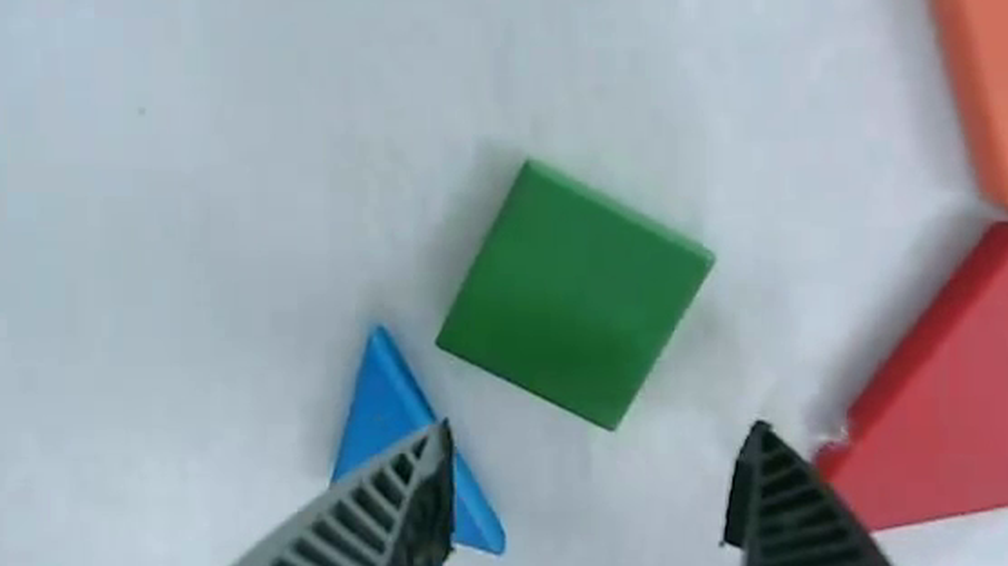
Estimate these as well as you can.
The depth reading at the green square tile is 0.14 m.
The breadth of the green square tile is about 0.04 m.
